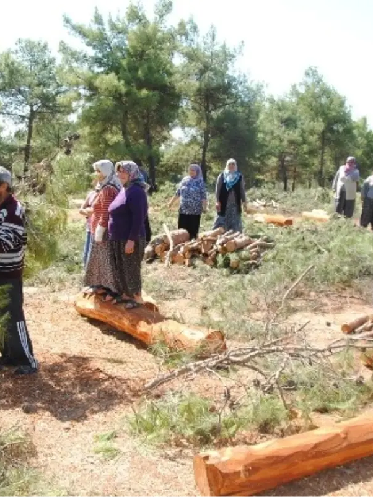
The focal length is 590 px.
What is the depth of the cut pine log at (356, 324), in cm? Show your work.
Endpoints: (341, 330), (369, 317)
Real size ~ 33.7 cm
Apparent size = sqrt((369 - 341)**2 + (330 - 317)**2) = 31 px
Distance from the camera = focal length * real size / apparent size = 590 * 33.7 / 31 = 641.4 cm
